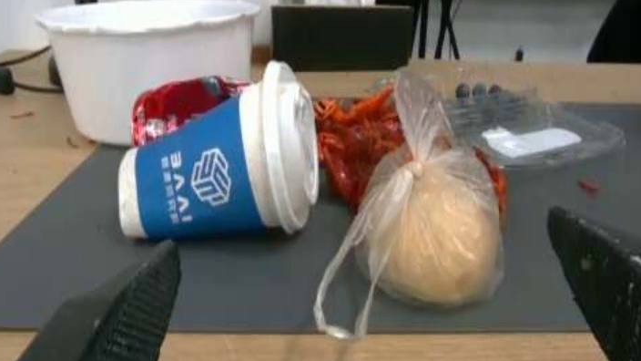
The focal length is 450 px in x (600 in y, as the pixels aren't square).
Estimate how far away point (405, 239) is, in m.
0.252
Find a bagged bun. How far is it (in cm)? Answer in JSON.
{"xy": [433, 233], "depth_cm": 24.8}
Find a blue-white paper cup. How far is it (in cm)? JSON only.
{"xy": [218, 160], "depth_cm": 28.0}
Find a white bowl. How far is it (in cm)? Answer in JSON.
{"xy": [146, 56], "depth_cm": 39.7}
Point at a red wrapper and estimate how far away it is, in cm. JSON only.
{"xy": [175, 106], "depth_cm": 36.2}
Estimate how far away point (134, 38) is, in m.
0.388
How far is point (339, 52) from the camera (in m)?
0.721
